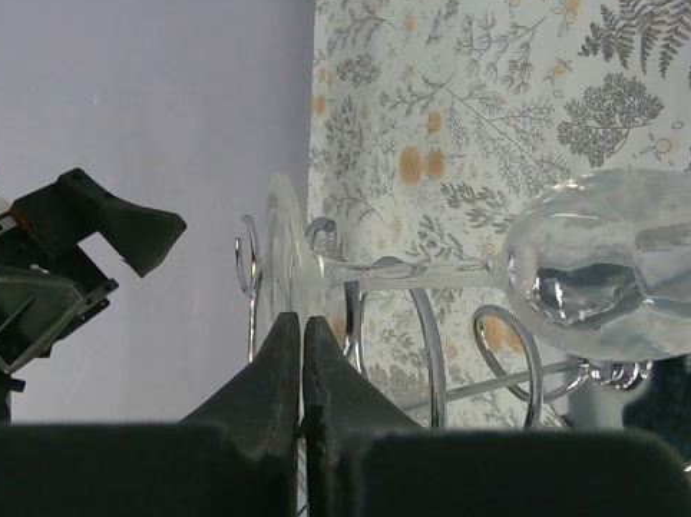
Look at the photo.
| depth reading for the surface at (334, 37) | 68.6 cm |
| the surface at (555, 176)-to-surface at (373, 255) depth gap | 23.5 cm |
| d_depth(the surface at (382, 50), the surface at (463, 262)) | 9.4 cm |
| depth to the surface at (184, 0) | 71.0 cm |
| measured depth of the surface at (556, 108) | 40.6 cm |
